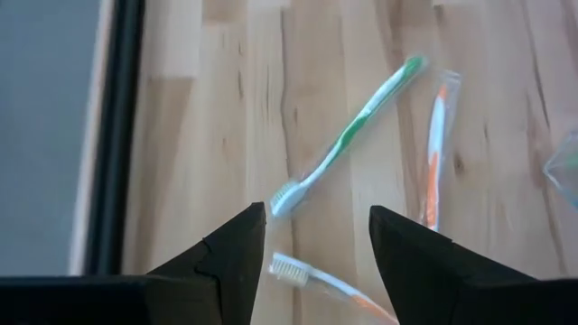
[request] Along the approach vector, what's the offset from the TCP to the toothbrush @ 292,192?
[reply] Projected onto the approach axis, the distance from the fingertips to the toothbrush @ 292,192 comes to 119 mm.
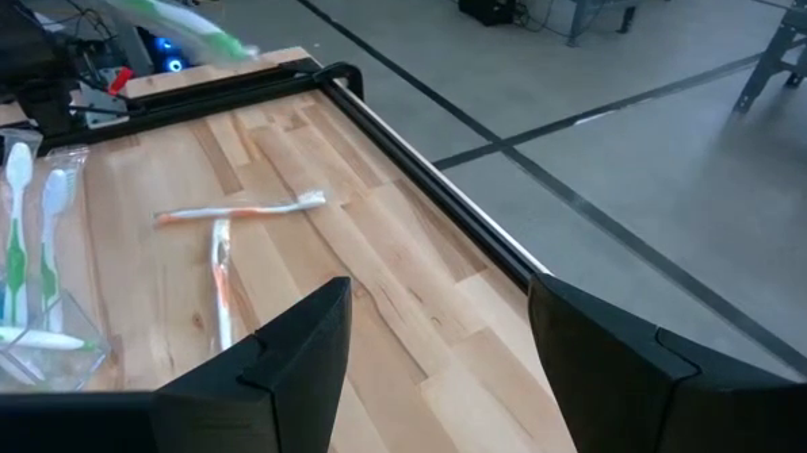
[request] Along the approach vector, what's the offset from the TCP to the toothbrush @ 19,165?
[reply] Projected onto the approach axis, the distance from the fingertips to the toothbrush @ 19,165 comes to 210 mm.
